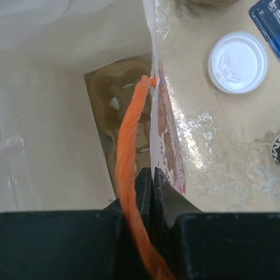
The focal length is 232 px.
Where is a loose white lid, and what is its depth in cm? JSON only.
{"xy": [238, 61], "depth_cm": 36.0}
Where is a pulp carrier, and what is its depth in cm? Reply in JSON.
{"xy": [119, 100], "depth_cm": 35.7}
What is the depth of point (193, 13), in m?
0.362
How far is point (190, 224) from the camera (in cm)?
3.3
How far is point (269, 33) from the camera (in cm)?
37.0
